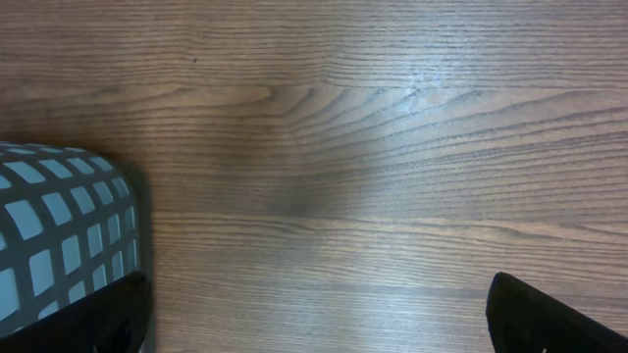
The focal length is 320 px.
the surface at (x=586, y=205) depth from viewpoint (cm): 28.8
camera range to the surface at (x=35, y=96) (cm): 31.0
closest to lens, the surface at (x=413, y=244) or the surface at (x=18, y=205): surface at (x=18, y=205)
camera-to-surface at (x=117, y=184) distance (cm): 25.9
